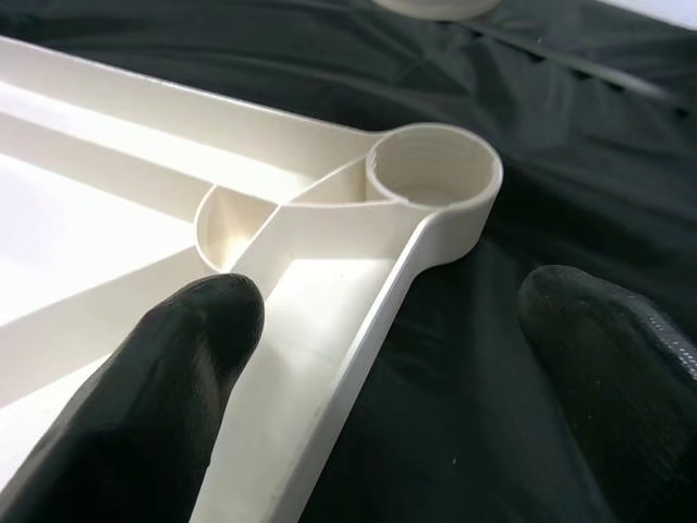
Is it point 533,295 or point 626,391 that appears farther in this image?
point 533,295

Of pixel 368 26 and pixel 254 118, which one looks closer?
pixel 254 118

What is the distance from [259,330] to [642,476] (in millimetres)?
71

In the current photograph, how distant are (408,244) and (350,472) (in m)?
0.070

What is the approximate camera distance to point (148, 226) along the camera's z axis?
0.190m

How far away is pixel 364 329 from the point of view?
12.3 centimetres

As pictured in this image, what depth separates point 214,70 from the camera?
0.247 metres

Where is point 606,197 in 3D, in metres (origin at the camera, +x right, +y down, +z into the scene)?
(0.113, -0.028, 0.197)

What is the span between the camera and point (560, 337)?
3.26 inches

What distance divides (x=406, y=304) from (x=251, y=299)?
8.1 centimetres

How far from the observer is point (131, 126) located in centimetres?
21.5

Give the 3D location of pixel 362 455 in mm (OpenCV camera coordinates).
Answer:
(2, 56, 127)

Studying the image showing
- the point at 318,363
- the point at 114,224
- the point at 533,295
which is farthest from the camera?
the point at 114,224

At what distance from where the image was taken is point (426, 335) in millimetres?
153

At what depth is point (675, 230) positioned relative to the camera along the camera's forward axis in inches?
7.30

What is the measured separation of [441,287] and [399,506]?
0.250 feet

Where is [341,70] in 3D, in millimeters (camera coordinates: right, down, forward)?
(-7, -109, 254)

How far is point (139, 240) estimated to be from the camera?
0.183m

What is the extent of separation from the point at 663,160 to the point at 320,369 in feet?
0.660

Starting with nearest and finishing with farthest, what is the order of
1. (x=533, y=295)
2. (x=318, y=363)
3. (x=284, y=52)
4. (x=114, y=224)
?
1. (x=533, y=295)
2. (x=318, y=363)
3. (x=114, y=224)
4. (x=284, y=52)

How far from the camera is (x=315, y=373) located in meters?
0.130

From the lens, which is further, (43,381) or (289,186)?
(289,186)

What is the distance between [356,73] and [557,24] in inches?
6.29
